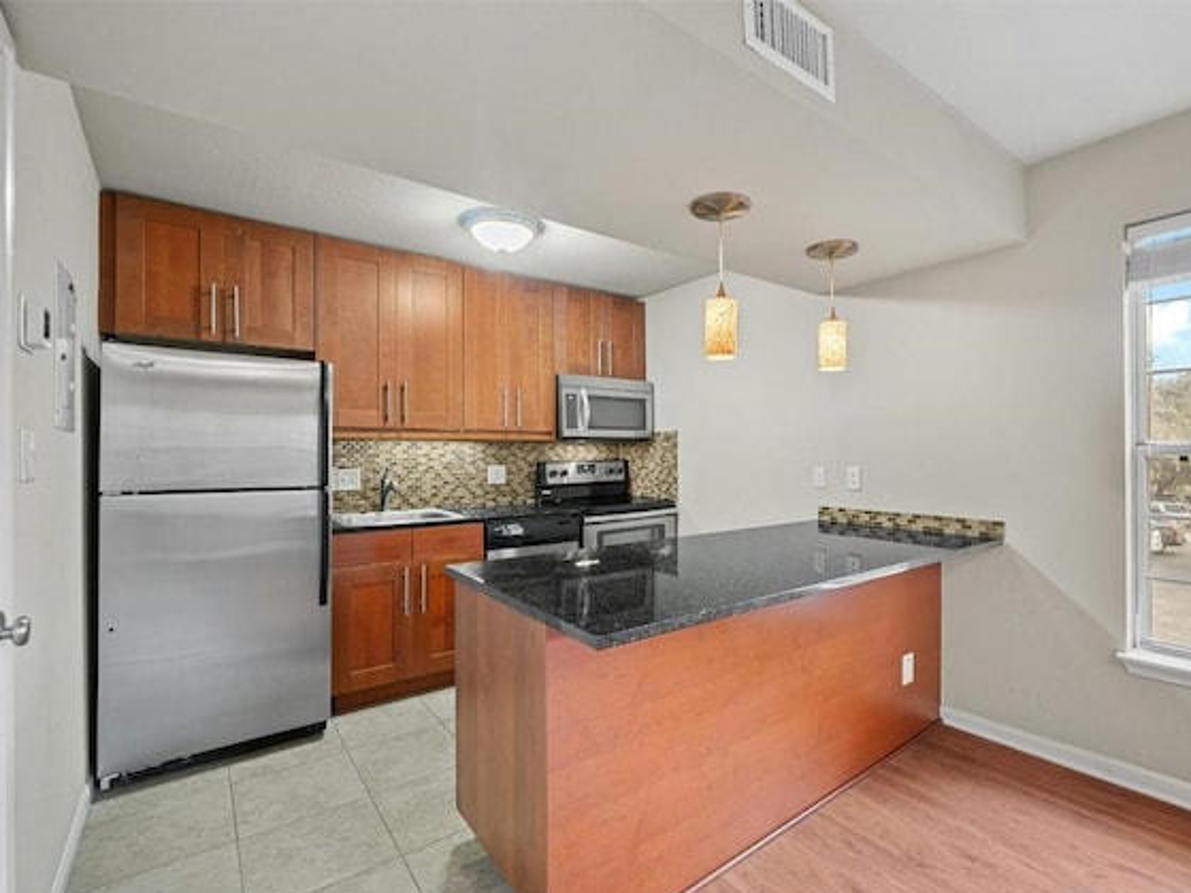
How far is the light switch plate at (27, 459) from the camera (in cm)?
136.4
